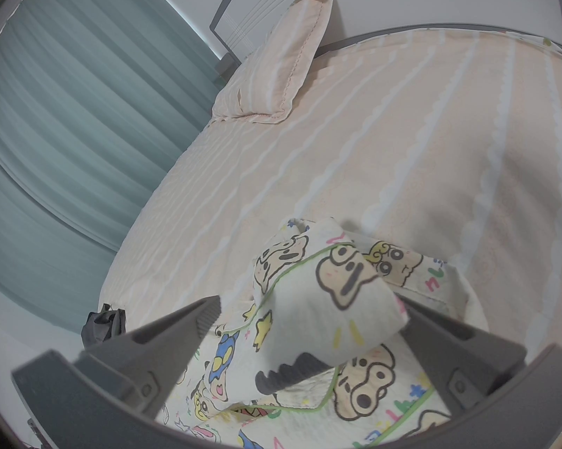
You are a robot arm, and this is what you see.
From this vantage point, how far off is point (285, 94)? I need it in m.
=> 0.358 m.
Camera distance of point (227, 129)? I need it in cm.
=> 56.2 cm.
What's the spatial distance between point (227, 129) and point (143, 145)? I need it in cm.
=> 101.6 cm.
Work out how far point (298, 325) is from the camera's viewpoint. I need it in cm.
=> 8.0 cm.
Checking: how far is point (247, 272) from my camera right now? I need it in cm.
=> 20.8 cm.
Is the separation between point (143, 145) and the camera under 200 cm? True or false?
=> True.
